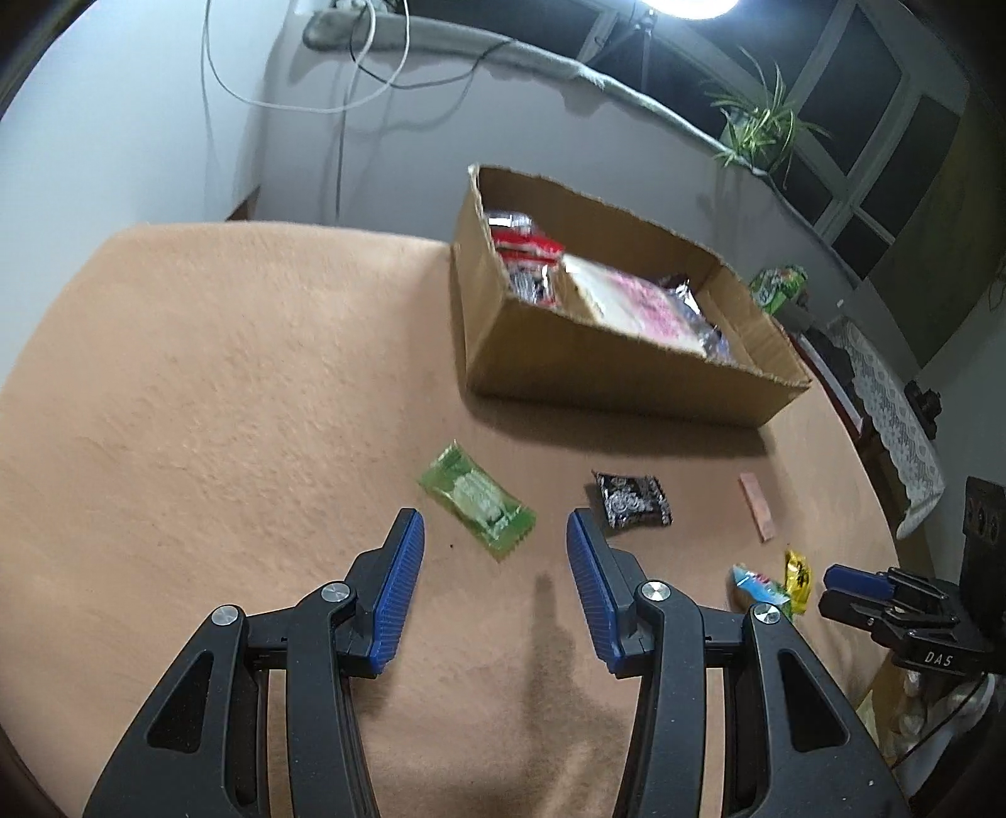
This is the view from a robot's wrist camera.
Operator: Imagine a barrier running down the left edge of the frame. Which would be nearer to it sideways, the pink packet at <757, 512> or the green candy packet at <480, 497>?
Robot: The green candy packet
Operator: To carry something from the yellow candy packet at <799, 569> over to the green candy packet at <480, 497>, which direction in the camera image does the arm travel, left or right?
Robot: Left
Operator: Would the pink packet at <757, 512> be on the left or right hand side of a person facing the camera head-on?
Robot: Left
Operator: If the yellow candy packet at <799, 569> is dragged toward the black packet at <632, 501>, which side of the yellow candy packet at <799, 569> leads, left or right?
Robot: Left
